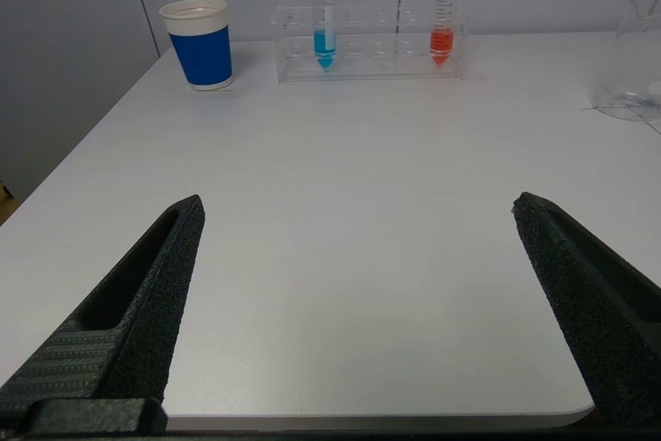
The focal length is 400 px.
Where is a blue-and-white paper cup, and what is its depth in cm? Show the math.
Location: (202, 51)
Endpoints: (174, 46), (229, 42)
Apparent size = √((229 - 174)² + (46 - 42)²) = 55 px
Actual size ≈ 6.4 cm
Distance = focal length × actual size / apparent size = 400 × 6.4 / 55 = 46.5 cm
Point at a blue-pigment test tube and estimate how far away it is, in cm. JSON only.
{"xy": [324, 49], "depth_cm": 50.8}
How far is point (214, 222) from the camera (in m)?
0.32
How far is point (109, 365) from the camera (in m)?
0.07
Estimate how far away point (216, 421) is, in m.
0.21
